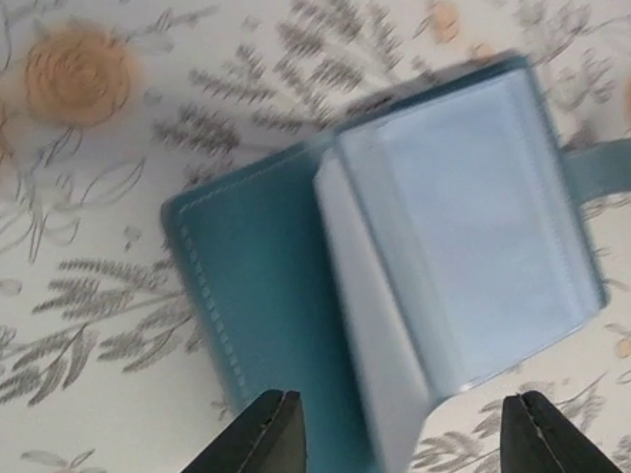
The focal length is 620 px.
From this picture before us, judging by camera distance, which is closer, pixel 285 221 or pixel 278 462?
pixel 278 462

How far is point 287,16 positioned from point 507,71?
3.03 inches

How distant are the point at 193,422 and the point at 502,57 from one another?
0.534 feet

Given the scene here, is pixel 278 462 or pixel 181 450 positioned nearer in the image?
pixel 278 462

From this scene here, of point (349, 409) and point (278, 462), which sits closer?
point (278, 462)

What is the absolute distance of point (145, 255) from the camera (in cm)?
19.1

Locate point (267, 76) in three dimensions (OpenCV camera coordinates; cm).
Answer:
(-1.5, -5.1, 19.6)

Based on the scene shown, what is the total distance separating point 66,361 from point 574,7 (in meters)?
0.214

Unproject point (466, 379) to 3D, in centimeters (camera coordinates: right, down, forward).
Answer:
(5.2, 4.9, 21.0)

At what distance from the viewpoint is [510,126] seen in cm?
20.5

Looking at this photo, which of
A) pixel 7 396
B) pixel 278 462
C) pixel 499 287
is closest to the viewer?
pixel 278 462

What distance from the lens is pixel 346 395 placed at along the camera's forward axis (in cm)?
20.9

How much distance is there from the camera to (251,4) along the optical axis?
7.58 inches

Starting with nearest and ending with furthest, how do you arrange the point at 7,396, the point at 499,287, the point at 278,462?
the point at 278,462, the point at 7,396, the point at 499,287

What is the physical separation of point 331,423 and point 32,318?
0.313 ft

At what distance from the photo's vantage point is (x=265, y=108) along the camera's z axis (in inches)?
7.74

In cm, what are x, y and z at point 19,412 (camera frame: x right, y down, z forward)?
(-8.1, 4.8, 18.5)

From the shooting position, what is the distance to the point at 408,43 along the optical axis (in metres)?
0.207

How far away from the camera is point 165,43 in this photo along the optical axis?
18.7cm

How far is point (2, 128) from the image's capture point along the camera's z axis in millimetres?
178

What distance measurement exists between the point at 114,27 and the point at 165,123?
0.100ft

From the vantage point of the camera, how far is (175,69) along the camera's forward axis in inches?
7.42

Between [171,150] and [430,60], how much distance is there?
92 mm
